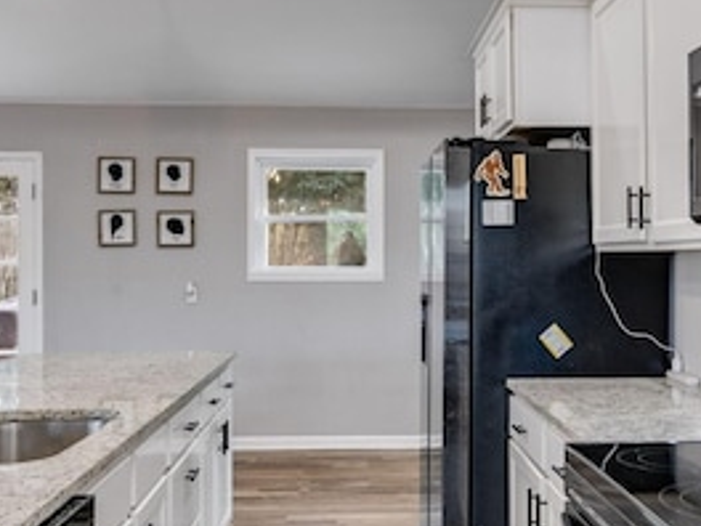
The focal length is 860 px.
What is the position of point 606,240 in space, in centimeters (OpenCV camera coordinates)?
(84, -7, 275)

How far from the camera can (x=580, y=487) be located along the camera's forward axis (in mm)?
1809

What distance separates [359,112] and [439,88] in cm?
60

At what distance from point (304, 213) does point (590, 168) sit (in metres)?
3.01

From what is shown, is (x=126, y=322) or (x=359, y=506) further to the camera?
(x=126, y=322)

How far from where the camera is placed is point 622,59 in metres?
2.64

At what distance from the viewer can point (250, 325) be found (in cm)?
564

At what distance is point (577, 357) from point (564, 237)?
1.36 feet

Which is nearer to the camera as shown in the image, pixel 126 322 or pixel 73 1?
pixel 73 1

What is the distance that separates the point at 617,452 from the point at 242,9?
339 centimetres

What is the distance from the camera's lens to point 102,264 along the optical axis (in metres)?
5.65

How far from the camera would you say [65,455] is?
189cm

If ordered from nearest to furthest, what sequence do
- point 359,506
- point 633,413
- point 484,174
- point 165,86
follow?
point 633,413 → point 484,174 → point 359,506 → point 165,86

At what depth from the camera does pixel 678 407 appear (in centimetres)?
241

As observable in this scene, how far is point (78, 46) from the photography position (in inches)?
194

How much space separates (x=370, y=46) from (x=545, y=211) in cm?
222

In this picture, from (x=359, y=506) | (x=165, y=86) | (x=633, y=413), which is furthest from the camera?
(x=165, y=86)

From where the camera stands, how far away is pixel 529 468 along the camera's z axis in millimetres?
2634

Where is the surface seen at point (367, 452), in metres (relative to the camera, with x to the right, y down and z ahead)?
(0.12, 1.20, 5.53)

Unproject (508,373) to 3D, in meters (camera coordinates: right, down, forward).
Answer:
(0.55, 0.37, 2.93)

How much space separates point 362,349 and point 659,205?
348 centimetres

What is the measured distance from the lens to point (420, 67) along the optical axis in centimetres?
501
